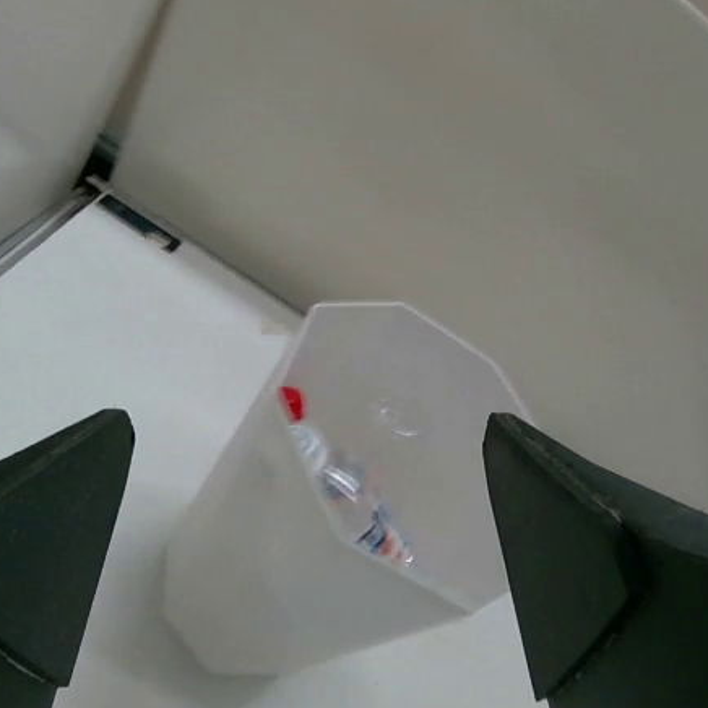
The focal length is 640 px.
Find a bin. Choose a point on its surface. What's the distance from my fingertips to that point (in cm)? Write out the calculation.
Where the fingertips would meet: at (304, 425), depth ≈ 14.9 cm
Bin: at (246, 593), depth ≈ 41.5 cm
Forward = object depth - fingertip depth = 41.5 - 14.9 = 26.6 cm
Right of the fingertips ≈ -4.8 cm
Down from the fingertips ≈ 14.0 cm
Straight-line distance = √(forward² + right² + down²) = √(26.6² + (-4.8)² + 14.0²) = 30.4 cm
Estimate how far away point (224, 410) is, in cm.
69.3
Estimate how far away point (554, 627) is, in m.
0.103
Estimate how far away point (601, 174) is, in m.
0.651
